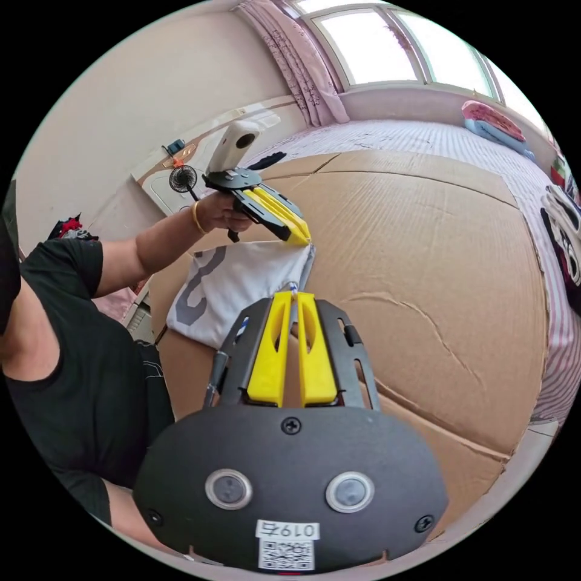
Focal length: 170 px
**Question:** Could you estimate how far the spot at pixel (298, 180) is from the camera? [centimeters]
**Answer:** 71.3

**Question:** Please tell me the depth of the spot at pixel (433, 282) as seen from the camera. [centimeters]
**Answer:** 23.3

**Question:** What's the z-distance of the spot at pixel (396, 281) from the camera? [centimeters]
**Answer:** 26.6

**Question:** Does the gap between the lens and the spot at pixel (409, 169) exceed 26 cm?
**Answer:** yes

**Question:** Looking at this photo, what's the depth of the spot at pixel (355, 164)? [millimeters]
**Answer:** 605

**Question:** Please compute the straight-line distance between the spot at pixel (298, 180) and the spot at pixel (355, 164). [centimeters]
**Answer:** 27.9

